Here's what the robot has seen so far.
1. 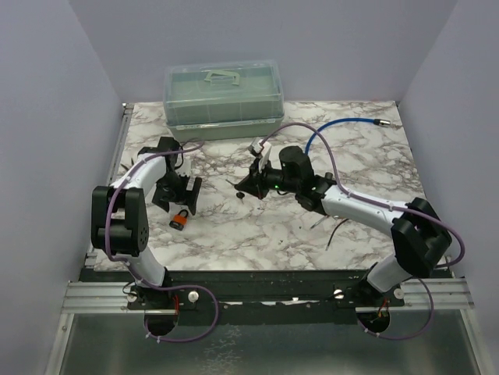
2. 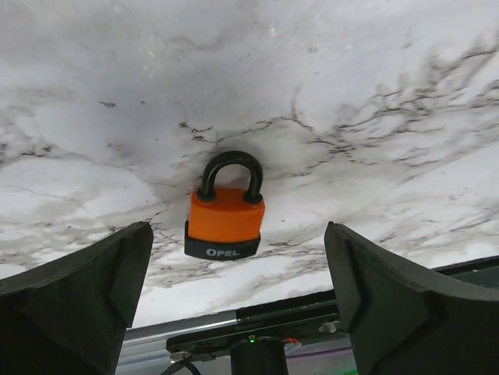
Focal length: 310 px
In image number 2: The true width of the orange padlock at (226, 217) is 4.2 centimeters.
